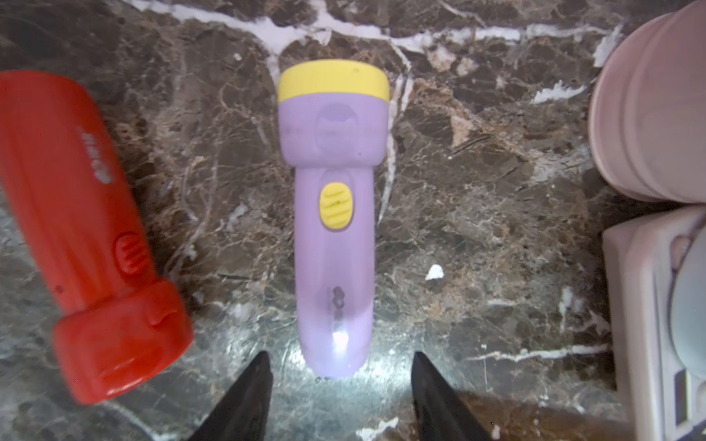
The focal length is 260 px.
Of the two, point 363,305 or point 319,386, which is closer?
point 363,305

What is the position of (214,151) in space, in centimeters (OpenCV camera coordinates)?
(-7.0, -3.3, 12.6)

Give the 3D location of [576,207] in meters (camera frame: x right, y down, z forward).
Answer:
(0.127, -0.007, 0.152)

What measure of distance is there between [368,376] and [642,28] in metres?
0.227

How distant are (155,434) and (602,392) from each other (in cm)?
27.8

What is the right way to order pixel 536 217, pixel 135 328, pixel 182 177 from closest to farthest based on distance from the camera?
1. pixel 135 328
2. pixel 182 177
3. pixel 536 217

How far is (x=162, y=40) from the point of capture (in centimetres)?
11.7

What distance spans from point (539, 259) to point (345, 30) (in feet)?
0.521

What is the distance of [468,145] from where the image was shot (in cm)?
14.0

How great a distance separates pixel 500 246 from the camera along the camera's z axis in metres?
0.150

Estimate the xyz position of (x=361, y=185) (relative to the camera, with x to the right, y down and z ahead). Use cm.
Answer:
(0.3, -1.3, 10.0)

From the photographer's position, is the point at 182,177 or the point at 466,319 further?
the point at 466,319

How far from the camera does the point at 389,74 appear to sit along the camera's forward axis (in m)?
0.130

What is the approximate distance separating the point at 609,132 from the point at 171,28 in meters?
0.221

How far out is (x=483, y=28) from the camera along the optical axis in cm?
13.2

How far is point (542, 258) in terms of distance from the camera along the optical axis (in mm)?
154

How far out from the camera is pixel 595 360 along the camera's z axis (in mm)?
169

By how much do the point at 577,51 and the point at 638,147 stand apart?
5.5cm

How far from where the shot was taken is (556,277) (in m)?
0.157

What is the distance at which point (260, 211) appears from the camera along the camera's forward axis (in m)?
0.133

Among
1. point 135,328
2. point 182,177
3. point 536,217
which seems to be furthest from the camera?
point 536,217

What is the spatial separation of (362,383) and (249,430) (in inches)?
3.70
